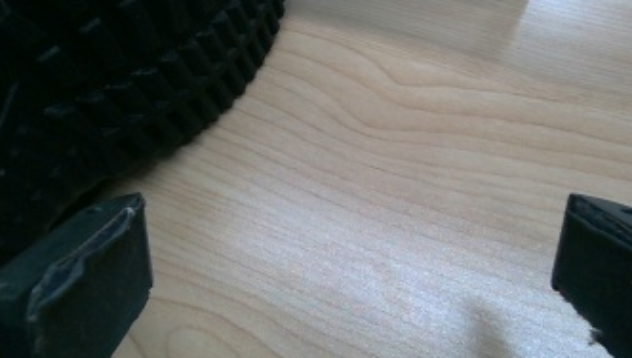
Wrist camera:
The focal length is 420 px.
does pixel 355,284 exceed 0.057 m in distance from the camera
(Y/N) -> Y
